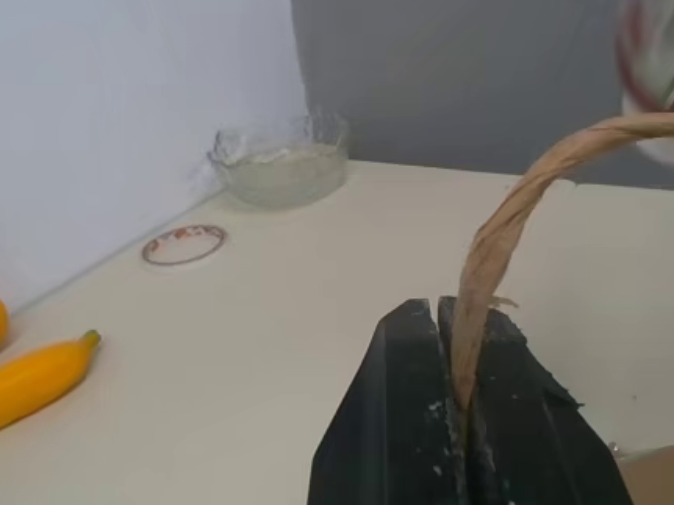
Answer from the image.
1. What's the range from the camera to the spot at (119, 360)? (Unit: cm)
48.9 cm
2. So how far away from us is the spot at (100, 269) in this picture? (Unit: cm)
64.4 cm
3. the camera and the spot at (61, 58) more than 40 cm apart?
yep
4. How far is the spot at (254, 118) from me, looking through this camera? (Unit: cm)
82.2 cm
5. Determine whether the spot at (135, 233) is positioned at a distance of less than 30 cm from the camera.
nope
